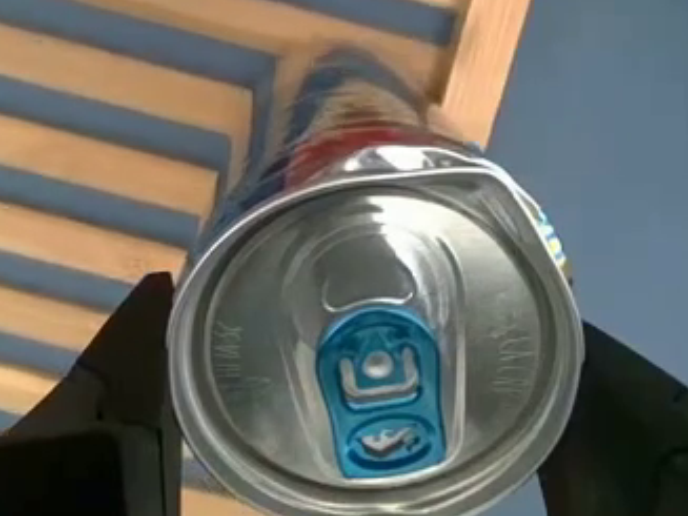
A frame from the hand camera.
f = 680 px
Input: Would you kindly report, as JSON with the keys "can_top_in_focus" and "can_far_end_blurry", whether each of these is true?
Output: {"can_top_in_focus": true, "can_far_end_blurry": true}
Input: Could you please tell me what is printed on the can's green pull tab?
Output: The pull tab is actually blue.
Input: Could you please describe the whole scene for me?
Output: A metal drink can is seen from its top end, close to the camera, with dark gripper fingers on either side. The rim of the can looks dented near the upper right. Behind it are light wooden slats and a plain blue-grey surface.
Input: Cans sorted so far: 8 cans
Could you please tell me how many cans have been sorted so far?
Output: So far, 8 cans have been sorted.
Input: Distance of the silver lid @ [375, 367] from the lens (cm)? No need to be exact.
Output: 8 cm
